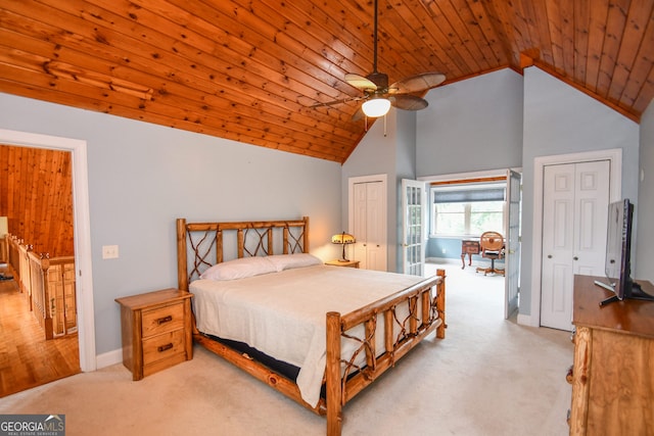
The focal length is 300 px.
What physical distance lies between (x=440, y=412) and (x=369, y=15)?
3421 mm

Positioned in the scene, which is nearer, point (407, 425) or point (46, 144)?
point (407, 425)

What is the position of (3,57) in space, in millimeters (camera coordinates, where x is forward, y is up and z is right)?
(2088, 1117, -2252)

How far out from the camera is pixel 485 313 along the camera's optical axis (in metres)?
4.25

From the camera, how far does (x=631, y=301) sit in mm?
1665

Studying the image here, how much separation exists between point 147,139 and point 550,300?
5021mm

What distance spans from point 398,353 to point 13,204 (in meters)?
6.96

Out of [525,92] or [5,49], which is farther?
[525,92]

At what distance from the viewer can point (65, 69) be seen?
2.33m

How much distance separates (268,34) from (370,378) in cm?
303

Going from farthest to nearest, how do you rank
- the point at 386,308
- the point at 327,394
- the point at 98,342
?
the point at 98,342 → the point at 386,308 → the point at 327,394

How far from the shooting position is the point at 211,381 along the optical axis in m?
2.59

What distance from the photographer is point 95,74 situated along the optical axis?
2.46 meters

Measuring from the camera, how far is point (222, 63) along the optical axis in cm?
284

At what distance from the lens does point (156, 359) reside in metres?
2.72

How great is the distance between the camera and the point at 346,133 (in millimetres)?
4906

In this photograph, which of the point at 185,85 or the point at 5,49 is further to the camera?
the point at 185,85

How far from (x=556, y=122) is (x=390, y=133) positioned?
2161mm

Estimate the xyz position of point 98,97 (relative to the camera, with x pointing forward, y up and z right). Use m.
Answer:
(2.65, 1.06, -2.02)

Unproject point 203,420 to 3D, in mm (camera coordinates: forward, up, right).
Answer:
(2100, -1417, -862)

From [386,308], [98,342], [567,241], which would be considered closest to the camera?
[386,308]

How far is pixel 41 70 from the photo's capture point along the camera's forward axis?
2262mm

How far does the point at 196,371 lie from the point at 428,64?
452 centimetres
